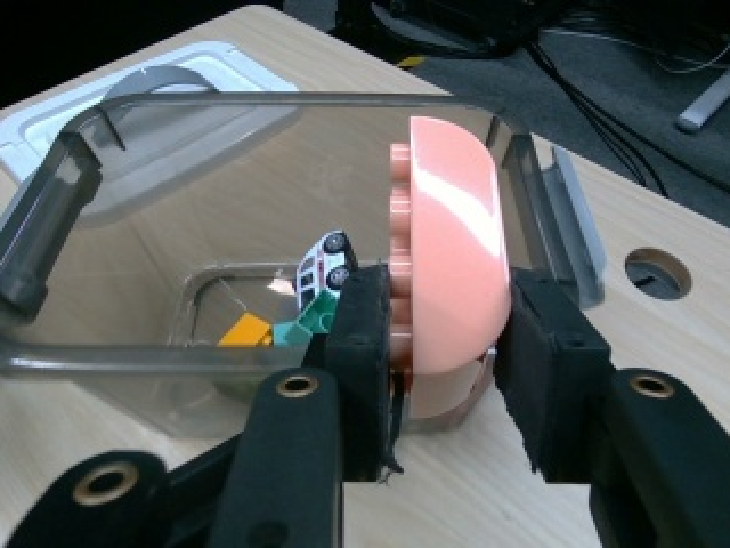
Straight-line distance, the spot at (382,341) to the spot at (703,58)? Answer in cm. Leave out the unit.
218.2
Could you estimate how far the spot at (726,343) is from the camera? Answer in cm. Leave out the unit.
31.9
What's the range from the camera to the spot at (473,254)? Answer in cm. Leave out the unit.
9.2
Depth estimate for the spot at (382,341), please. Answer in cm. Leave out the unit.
7.6
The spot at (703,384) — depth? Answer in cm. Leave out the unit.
30.2
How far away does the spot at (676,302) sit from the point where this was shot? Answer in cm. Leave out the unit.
34.0
